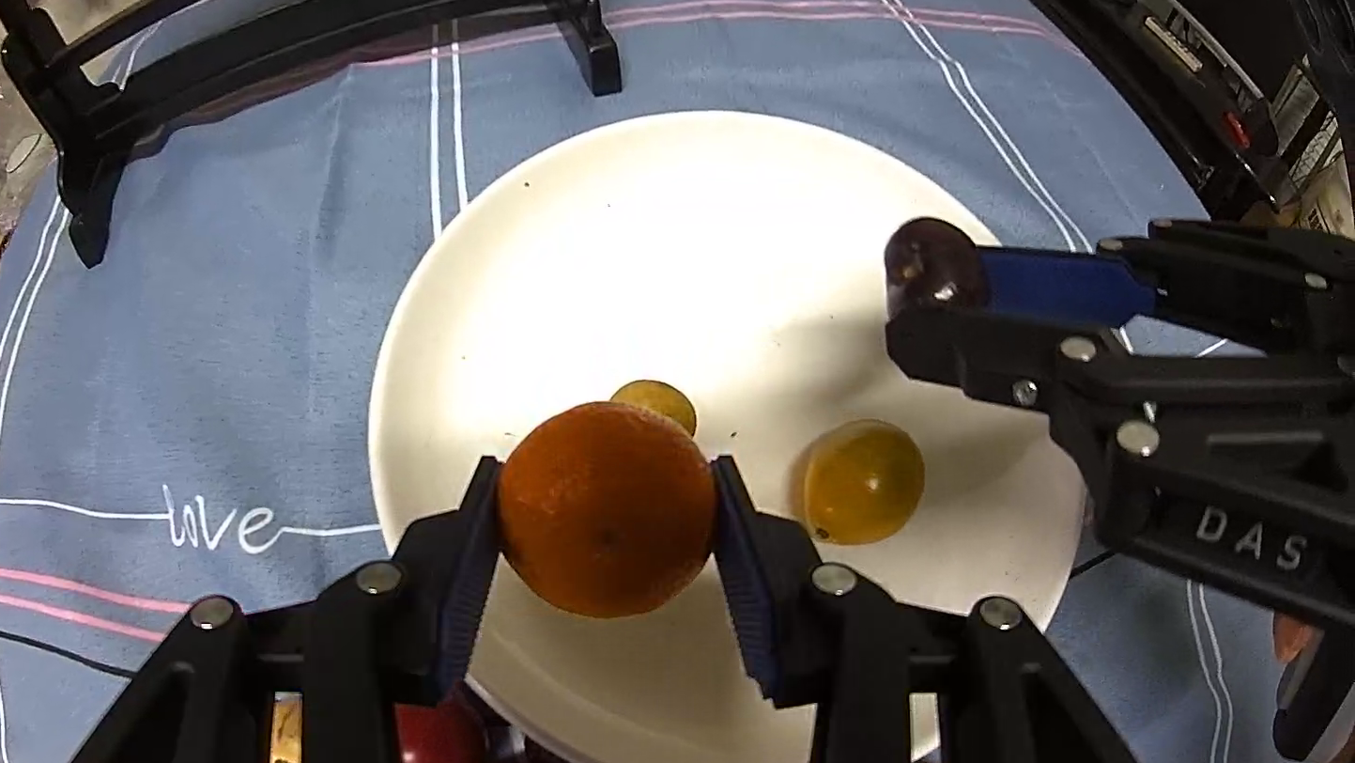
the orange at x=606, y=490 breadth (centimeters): 4
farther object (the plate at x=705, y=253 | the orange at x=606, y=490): plate
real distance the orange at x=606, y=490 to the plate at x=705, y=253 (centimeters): 15
